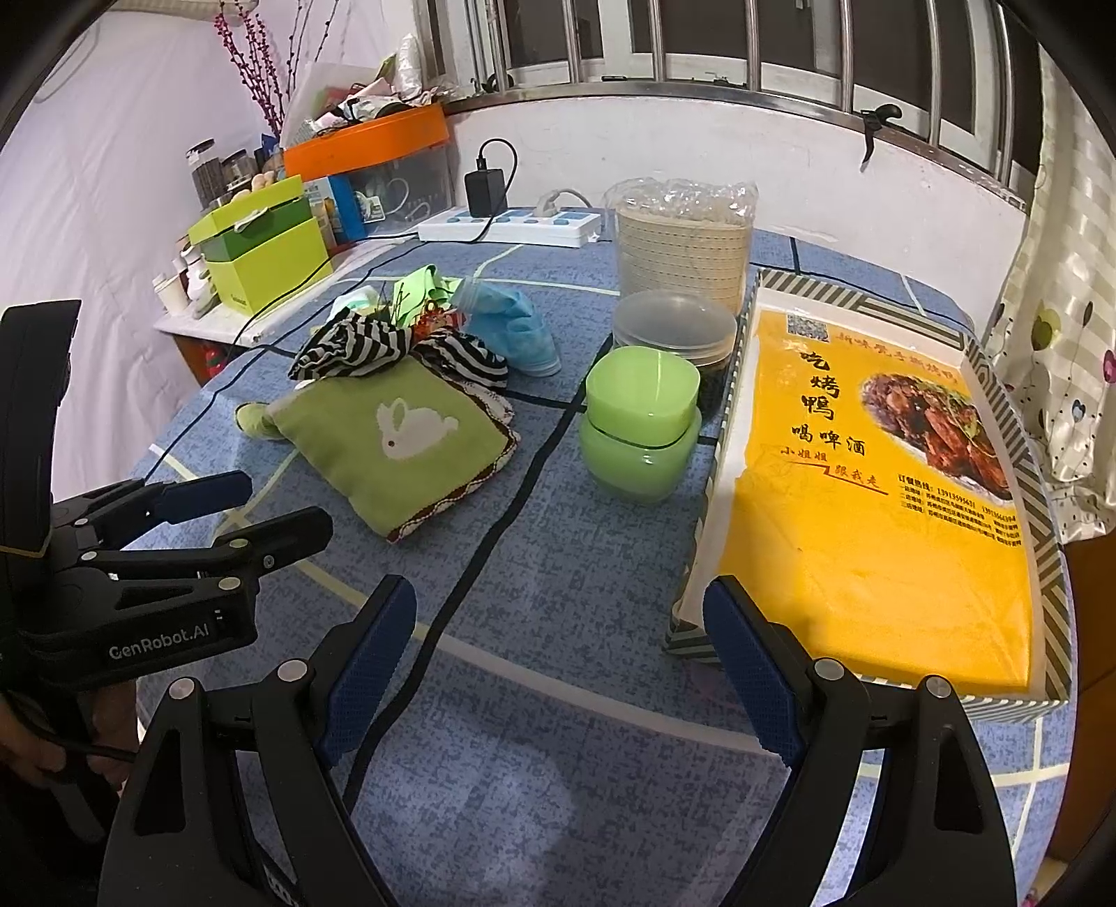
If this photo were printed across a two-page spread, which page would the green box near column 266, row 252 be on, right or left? left
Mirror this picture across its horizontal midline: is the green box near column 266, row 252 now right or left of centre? left
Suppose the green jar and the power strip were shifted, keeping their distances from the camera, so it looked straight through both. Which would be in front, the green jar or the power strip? the green jar
